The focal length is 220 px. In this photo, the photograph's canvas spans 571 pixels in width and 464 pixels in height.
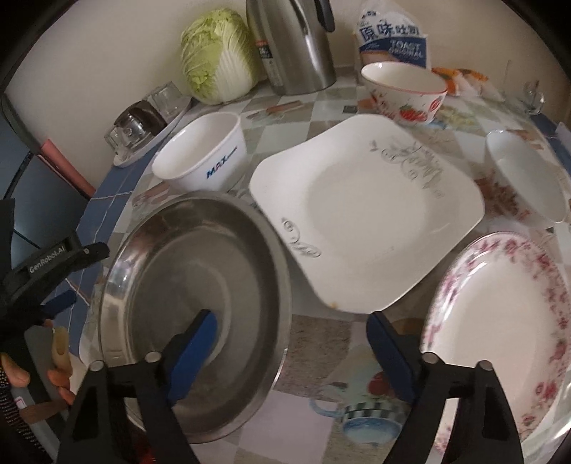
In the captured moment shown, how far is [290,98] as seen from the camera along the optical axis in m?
0.312

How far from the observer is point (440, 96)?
0.156 metres

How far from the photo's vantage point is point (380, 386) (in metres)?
0.122

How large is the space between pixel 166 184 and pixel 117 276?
0.530 ft

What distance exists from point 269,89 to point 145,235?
369 mm

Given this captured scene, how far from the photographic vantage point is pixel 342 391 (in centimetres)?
12.8

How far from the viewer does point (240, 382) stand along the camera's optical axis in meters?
0.145

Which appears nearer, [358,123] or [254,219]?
[254,219]

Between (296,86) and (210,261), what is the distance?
0.324 metres

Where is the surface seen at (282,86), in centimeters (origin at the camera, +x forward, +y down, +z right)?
(30.8, -29.3, -1.2)

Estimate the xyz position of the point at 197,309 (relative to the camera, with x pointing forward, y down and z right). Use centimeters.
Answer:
(18.5, 5.3, -8.4)

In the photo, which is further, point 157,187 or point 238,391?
point 157,187

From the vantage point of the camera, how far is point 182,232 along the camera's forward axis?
22.6 centimetres

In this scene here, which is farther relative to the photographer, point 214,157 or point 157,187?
point 157,187

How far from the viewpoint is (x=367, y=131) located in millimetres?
197

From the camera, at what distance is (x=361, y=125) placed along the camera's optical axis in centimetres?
19.7

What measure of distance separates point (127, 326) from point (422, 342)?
28.5cm

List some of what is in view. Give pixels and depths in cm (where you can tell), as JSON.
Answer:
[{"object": "strawberry-patterned bowl", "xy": [403, 89]}, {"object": "white square bowl", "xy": [203, 157]}, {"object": "plain white bowl", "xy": [525, 175]}, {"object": "white square plate", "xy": [364, 214], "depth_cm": 17.6}, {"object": "steel basin", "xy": [193, 278], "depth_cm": 20.0}]
